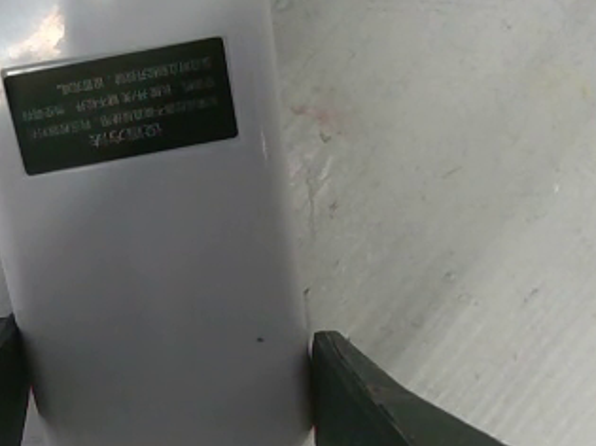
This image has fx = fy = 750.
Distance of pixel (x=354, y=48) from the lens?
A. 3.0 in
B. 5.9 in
B. 5.9 in
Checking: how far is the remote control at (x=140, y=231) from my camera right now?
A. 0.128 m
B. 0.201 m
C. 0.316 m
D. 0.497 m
A. 0.128 m
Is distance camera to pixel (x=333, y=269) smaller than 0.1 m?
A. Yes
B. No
B. No
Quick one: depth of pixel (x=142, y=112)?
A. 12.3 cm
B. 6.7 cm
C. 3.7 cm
A. 12.3 cm
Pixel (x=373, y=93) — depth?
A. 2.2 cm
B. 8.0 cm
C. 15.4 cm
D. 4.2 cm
C. 15.4 cm
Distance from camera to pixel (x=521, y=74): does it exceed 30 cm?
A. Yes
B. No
B. No
